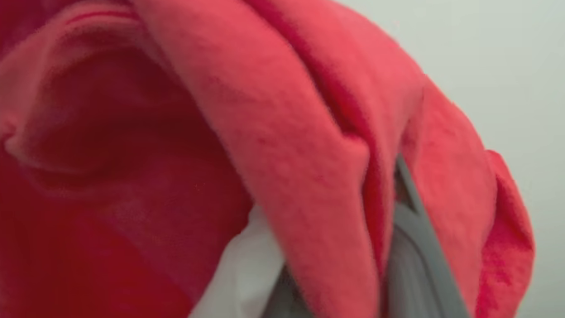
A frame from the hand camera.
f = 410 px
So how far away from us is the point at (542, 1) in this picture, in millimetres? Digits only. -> 582
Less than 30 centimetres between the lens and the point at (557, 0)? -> No
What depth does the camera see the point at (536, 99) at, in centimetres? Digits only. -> 64.2
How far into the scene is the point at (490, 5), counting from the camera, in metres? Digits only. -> 0.583
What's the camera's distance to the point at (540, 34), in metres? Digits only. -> 0.602
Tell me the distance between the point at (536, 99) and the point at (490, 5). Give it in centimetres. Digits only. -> 19.4
